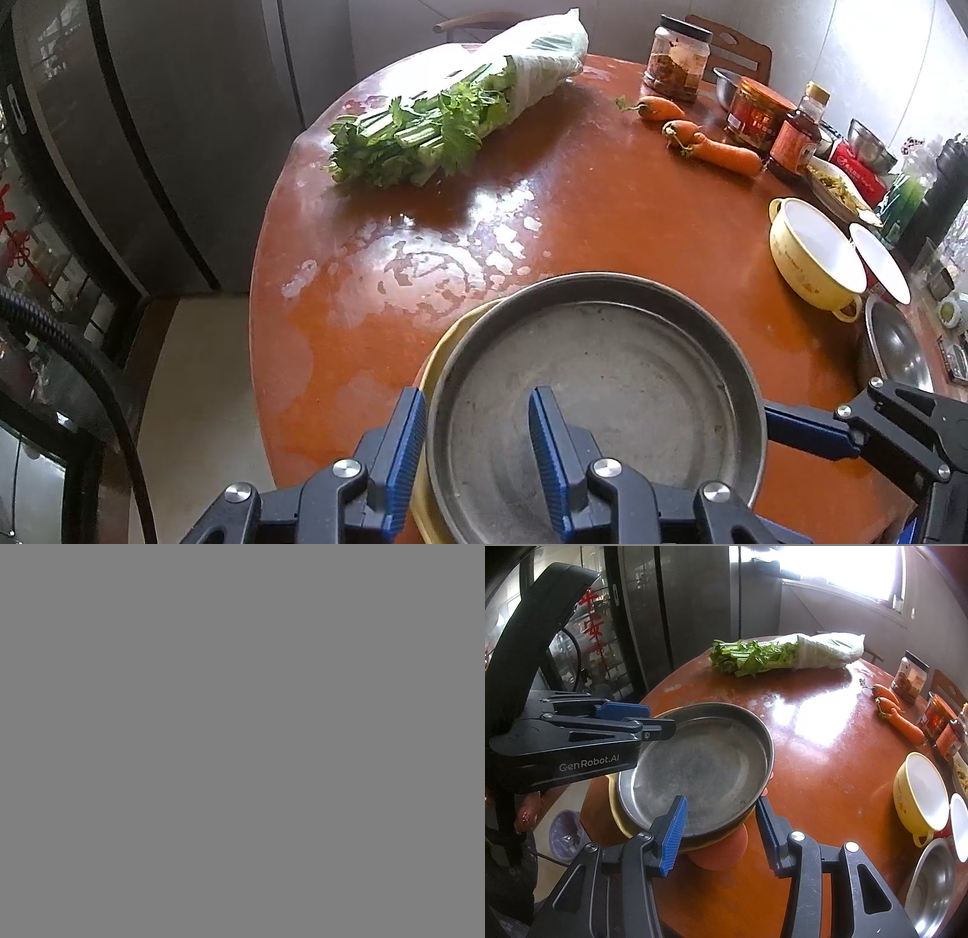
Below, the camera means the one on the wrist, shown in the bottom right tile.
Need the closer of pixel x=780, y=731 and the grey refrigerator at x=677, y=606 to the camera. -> Pixel x=780, y=731
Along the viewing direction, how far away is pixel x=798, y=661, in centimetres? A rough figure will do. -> 31 cm
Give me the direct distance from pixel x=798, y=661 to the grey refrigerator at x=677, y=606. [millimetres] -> 859 mm
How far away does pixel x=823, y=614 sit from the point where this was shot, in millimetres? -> 859 mm
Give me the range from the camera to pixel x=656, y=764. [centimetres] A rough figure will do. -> 17 cm
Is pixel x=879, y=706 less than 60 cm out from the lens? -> Yes
